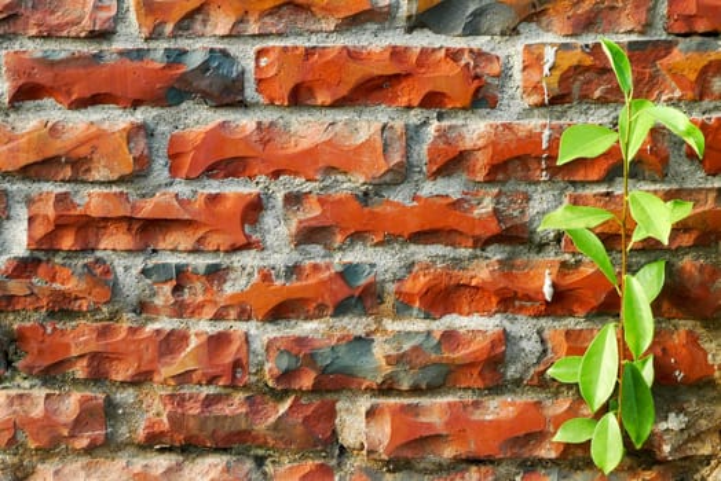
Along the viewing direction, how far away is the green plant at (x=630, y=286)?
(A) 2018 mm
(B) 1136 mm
(B)
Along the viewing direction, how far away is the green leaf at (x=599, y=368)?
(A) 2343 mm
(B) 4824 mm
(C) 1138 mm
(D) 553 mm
(C)
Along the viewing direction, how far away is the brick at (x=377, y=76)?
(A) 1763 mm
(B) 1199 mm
(B)
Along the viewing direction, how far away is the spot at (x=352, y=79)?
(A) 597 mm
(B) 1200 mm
(B)
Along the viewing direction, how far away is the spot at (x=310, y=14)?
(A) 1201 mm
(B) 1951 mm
(A)
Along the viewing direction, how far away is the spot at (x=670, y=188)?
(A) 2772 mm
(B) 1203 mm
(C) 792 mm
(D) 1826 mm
(B)
